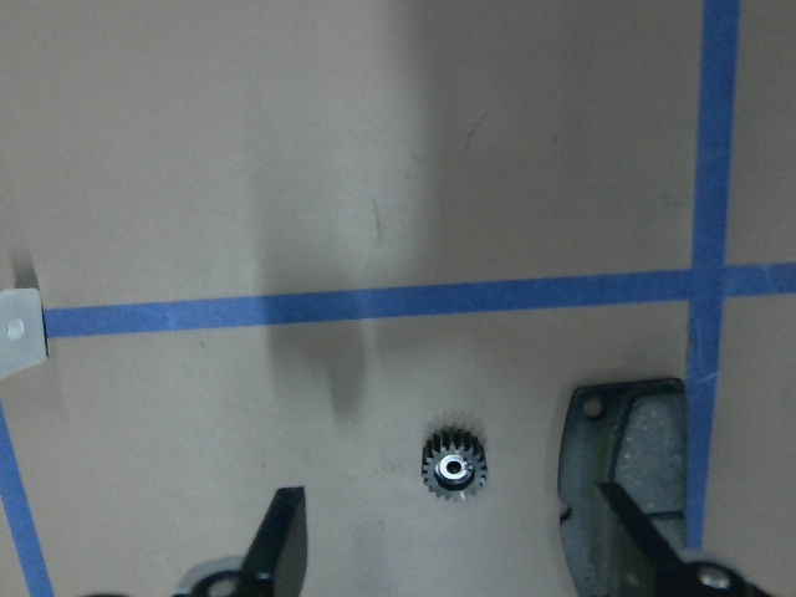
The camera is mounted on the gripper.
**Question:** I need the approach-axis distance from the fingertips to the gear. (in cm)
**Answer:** around 3.6 centimetres

